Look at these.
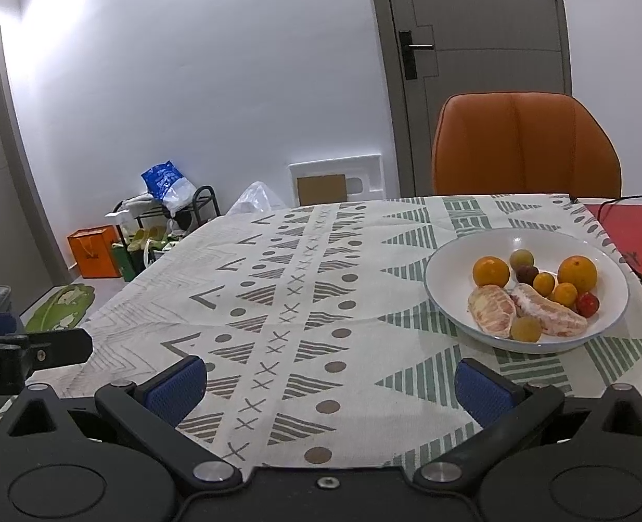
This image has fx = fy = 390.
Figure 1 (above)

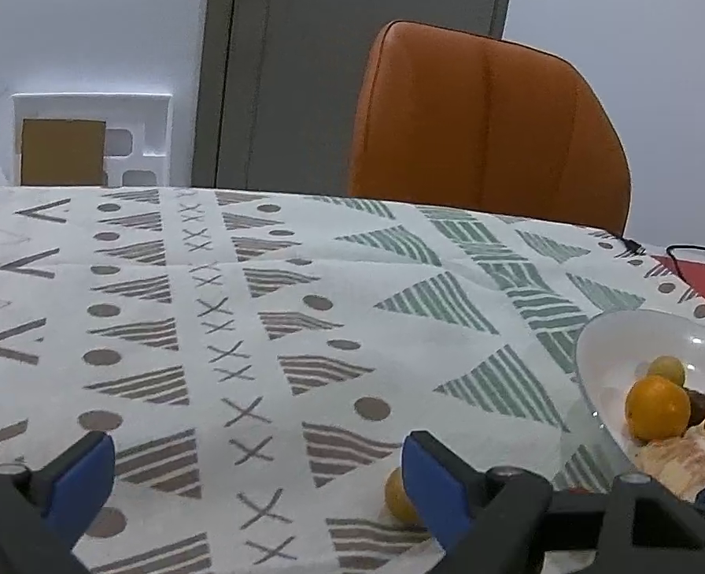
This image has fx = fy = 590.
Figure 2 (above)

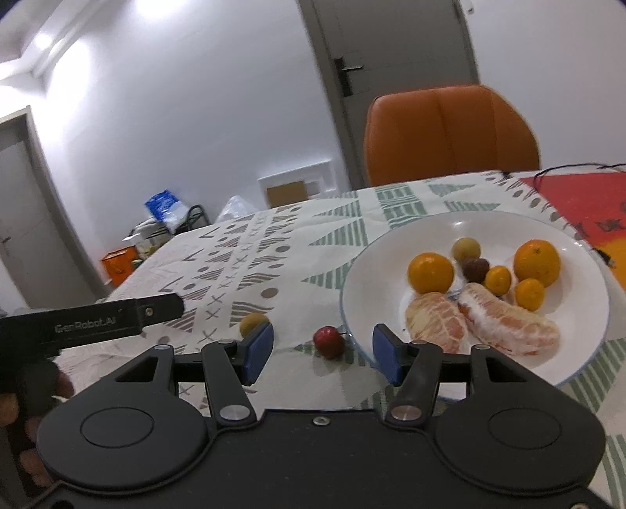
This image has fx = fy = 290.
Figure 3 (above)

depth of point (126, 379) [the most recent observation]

~6.5 cm

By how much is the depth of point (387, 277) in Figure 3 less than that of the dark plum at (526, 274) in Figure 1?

11.4 cm

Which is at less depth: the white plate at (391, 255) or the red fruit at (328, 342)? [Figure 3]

the red fruit

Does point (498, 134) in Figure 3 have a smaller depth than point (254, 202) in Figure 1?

yes

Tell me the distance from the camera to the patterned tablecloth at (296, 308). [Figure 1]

~42.1 cm

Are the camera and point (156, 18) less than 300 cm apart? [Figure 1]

yes

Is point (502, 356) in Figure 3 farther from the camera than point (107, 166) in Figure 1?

no

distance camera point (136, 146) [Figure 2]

~154.0 cm

